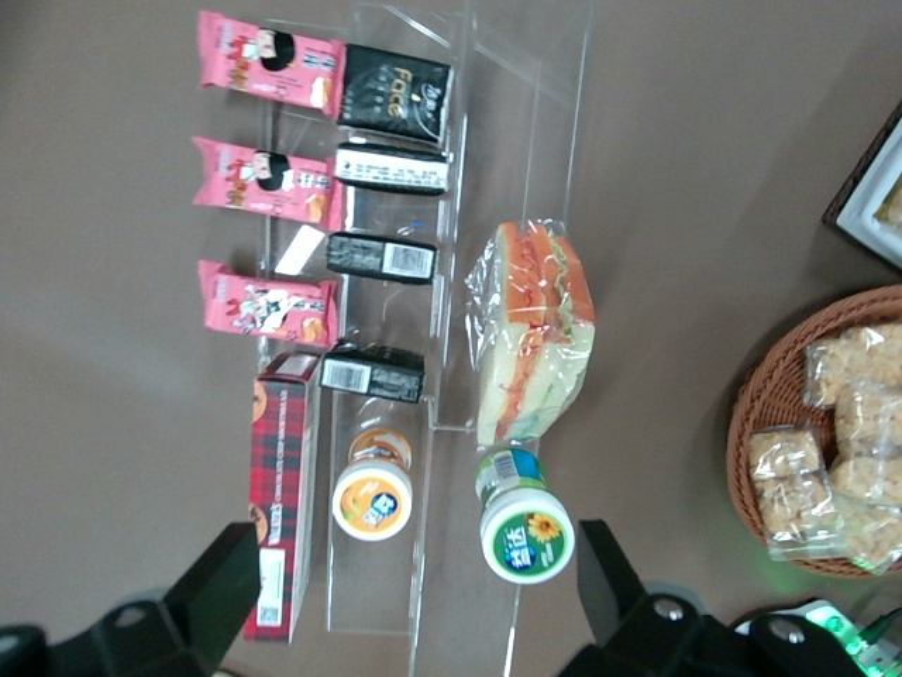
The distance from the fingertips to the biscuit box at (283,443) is 0.30 meters.
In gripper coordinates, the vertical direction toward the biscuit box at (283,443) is down.
